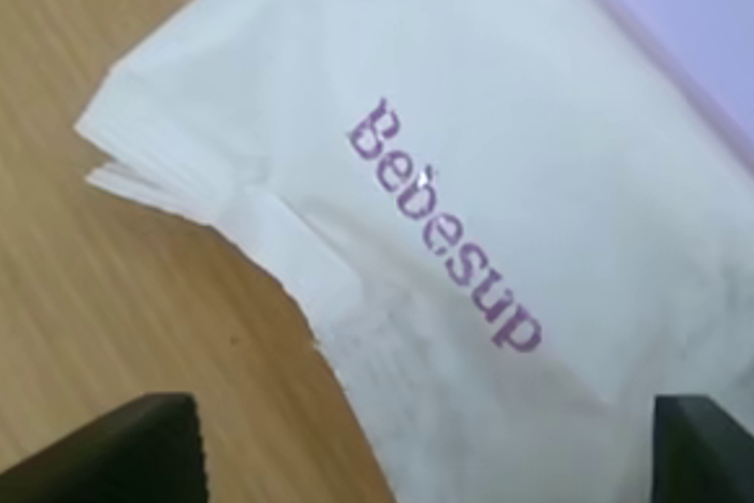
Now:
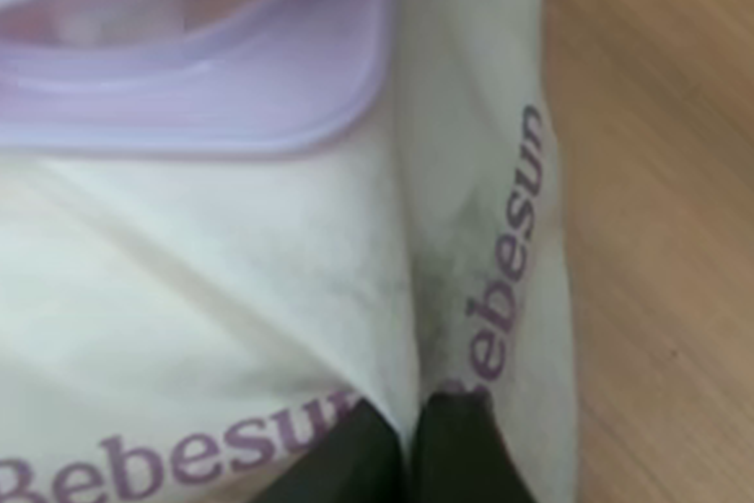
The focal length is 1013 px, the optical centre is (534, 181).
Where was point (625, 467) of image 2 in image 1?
out of view
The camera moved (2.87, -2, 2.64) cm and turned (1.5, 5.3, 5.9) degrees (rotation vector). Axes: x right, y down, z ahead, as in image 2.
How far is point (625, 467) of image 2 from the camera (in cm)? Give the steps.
In image 1: out of view, so can't triangulate
Estimated depth ≈ 18.5 cm
